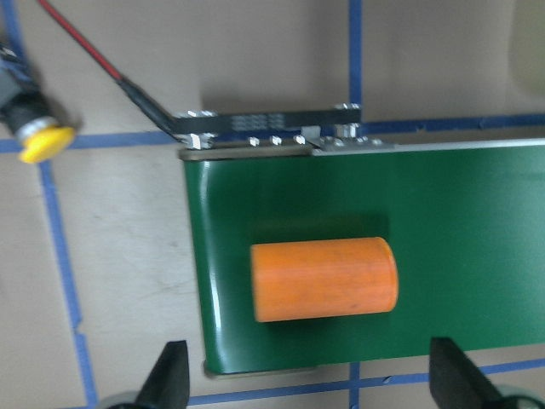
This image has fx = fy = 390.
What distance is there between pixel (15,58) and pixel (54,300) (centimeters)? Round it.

Somewhere around 19 centimeters.

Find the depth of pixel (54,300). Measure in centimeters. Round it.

It's 32 centimeters away.

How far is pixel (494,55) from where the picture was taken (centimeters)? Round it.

31 centimeters, roughly.

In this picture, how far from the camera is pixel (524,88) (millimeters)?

About 318 millimeters from the camera.

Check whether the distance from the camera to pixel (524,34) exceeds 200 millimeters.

yep

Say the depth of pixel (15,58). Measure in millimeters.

About 268 millimeters.

